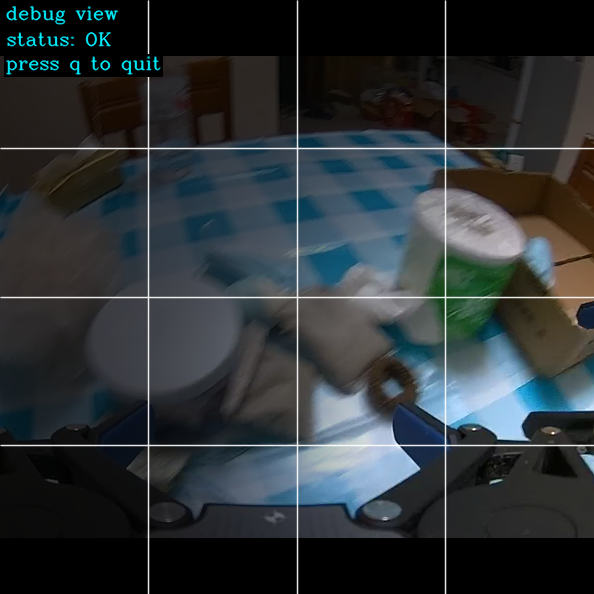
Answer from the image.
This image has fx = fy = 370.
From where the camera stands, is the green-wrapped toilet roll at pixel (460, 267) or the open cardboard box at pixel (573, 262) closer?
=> the green-wrapped toilet roll
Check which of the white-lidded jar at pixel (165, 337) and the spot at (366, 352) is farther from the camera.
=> the spot at (366, 352)
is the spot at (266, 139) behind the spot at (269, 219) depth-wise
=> yes
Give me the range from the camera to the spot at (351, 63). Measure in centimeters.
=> roughly 311.9 cm
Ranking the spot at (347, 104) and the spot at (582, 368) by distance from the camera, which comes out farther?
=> the spot at (347, 104)
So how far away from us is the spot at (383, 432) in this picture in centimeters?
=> roughly 24.1 cm
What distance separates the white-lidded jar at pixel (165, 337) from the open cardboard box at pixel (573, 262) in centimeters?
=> roughly 48.5 cm
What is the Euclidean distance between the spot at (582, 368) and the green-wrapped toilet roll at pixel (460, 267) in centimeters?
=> roughly 19.7 cm
